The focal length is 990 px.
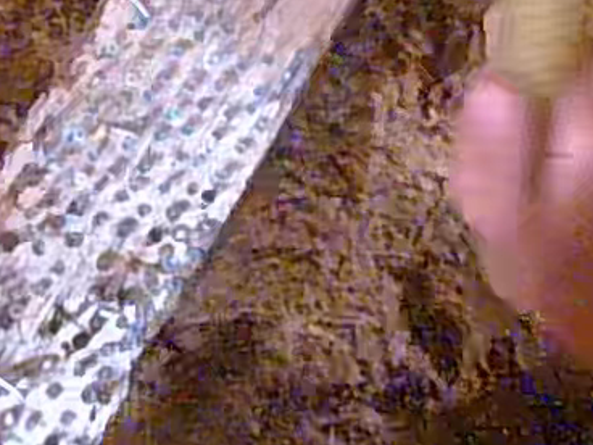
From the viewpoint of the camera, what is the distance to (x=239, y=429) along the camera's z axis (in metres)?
0.568

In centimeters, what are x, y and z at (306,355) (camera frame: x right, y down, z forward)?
(0.6, 7.6, 58.2)

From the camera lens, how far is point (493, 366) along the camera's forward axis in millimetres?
581

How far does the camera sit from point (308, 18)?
0.513 meters

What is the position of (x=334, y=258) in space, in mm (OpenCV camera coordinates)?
(22, 21, 585)

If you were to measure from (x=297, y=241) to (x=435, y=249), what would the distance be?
0.269ft

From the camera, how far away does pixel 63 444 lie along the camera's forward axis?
0.503 m

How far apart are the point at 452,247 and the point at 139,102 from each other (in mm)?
209

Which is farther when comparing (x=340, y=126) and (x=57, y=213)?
(x=340, y=126)

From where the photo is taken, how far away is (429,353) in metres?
0.587

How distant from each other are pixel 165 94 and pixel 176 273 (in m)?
0.092

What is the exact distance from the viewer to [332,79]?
0.575m

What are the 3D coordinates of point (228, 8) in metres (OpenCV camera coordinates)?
(-0.035, -0.110, 0.501)

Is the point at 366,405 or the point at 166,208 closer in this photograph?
the point at 166,208

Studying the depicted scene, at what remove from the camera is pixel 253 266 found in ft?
1.895

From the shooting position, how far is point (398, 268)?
589mm

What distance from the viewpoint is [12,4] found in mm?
500

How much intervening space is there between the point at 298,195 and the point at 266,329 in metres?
0.079

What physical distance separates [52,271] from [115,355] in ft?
0.177

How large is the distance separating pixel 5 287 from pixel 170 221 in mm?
87
